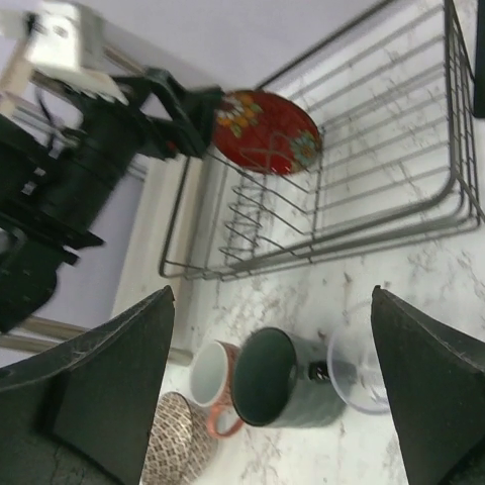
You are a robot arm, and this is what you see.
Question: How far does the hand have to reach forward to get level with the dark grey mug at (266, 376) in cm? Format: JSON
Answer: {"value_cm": 8.2}

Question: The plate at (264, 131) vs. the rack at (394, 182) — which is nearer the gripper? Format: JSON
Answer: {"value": "rack"}

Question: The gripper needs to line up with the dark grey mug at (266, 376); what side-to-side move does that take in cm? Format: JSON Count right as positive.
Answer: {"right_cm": -0.9}

